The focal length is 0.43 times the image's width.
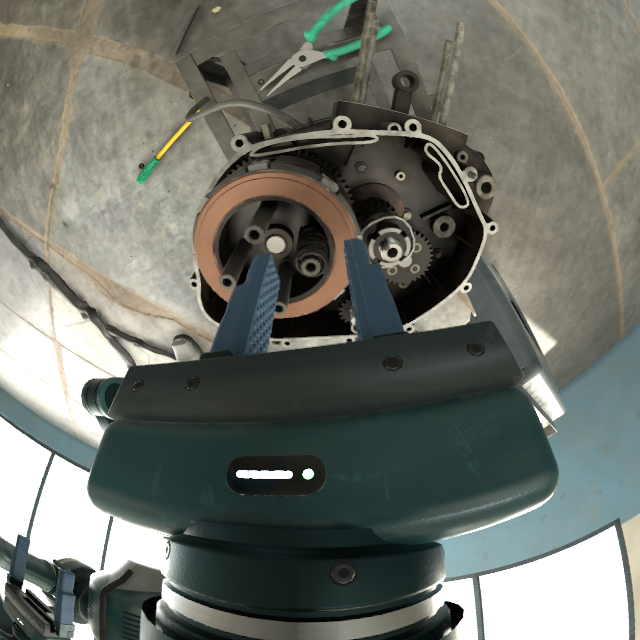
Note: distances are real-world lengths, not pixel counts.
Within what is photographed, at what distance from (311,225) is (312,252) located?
0.133ft

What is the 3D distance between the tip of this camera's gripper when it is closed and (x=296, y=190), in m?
0.04

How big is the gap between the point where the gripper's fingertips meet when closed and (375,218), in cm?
6.6

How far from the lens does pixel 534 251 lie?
68.6 centimetres

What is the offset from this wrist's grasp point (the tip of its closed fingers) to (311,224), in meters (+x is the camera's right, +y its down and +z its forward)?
(0.000, -0.032, 0.029)

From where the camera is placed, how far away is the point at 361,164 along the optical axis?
0.663 feet

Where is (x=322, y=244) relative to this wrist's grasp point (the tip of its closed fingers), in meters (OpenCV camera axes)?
(0.007, -0.014, 0.014)

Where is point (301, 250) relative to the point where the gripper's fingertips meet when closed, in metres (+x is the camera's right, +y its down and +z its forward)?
(-0.005, -0.007, 0.003)

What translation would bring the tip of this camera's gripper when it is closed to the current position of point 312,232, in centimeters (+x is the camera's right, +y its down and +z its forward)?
(0.1, -2.3, 2.0)

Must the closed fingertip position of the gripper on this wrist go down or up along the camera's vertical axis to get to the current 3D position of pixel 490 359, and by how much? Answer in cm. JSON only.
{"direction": "down", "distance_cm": 4.1}

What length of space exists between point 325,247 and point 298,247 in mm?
18

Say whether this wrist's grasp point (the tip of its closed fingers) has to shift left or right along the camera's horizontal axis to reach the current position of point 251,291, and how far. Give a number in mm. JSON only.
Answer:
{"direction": "left", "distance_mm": 24}

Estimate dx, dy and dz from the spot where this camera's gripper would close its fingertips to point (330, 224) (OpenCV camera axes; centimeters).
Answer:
(1.2, -2.5, 1.0)

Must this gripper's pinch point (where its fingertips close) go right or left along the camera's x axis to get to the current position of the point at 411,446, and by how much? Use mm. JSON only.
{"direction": "right", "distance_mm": 22}

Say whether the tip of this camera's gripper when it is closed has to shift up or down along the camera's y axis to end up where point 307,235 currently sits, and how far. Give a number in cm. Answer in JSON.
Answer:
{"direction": "up", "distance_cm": 2.0}

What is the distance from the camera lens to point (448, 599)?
1.07 meters

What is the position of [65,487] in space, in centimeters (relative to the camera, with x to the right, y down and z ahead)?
(-258.9, 170.4, 158.1)

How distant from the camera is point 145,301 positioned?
81.4 centimetres

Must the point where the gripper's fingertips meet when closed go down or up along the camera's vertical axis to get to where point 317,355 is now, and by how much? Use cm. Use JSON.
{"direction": "down", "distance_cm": 4.1}

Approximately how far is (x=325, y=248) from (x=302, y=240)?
0.049ft
